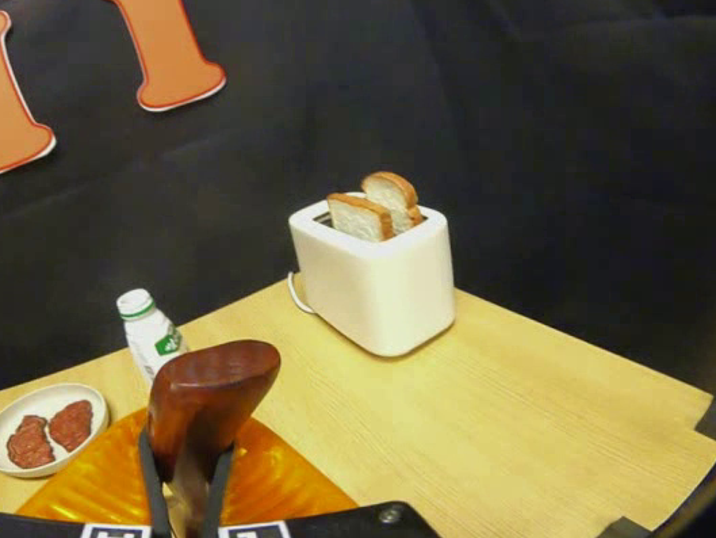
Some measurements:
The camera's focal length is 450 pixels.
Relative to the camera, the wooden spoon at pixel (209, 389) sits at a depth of 0.085 metres.
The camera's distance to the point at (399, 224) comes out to 0.483 metres.
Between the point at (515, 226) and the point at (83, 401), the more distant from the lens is the point at (515, 226).
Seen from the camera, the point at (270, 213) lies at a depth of 0.797 metres.
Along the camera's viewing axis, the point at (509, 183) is 0.872 metres out.
